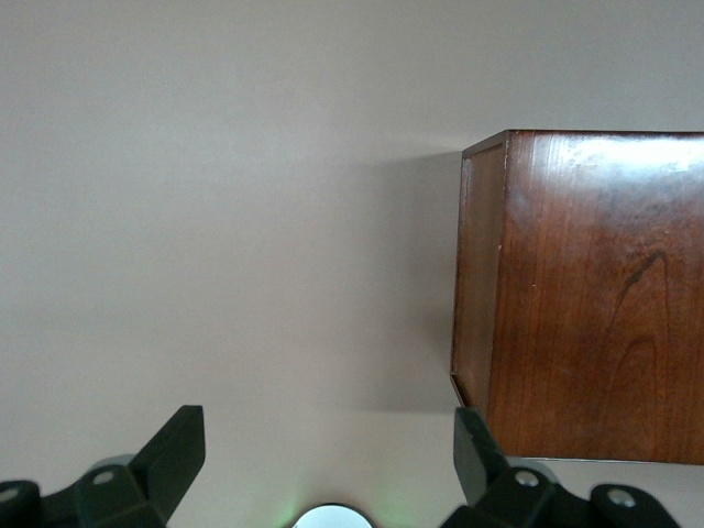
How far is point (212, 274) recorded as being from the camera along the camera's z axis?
65.5 cm

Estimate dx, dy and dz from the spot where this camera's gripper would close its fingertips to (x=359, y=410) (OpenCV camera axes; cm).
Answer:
(1.6, 16.6, 51.9)

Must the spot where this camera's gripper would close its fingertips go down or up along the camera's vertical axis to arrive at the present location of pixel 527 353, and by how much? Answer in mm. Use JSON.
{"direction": "down", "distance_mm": 25}

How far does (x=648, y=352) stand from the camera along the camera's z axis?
0.432 metres

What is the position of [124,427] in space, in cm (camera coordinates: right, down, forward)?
(-38.4, 26.4, 70.4)

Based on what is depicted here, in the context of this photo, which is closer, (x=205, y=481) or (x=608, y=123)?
(x=608, y=123)

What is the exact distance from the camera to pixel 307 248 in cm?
64.2

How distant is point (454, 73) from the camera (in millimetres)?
592

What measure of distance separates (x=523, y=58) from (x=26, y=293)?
2.713 ft

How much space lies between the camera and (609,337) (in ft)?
1.414

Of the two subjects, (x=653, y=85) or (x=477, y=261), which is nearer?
(x=477, y=261)

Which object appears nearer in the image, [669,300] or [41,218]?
[669,300]

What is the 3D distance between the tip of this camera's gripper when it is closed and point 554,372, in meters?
0.353

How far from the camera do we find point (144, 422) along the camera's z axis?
70.1 cm

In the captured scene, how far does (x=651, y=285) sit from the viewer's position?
1.381 ft

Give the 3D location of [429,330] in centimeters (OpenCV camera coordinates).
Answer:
(11.4, 9.5, 65.6)

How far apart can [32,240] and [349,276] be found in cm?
49.5

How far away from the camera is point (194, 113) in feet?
2.017

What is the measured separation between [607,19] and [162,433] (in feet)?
2.343

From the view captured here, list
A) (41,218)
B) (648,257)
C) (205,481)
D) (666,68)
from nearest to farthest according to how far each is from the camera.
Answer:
1. (648,257)
2. (666,68)
3. (41,218)
4. (205,481)

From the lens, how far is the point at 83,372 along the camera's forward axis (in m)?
0.690

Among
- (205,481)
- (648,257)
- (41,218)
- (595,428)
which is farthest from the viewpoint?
(205,481)

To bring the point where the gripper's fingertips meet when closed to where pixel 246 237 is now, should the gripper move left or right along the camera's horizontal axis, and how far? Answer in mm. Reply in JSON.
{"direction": "left", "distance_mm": 153}

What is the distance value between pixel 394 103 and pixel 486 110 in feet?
0.428

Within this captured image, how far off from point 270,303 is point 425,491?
1.326 feet

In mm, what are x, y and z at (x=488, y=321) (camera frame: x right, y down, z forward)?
(143, 57, 456)

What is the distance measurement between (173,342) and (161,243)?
158mm
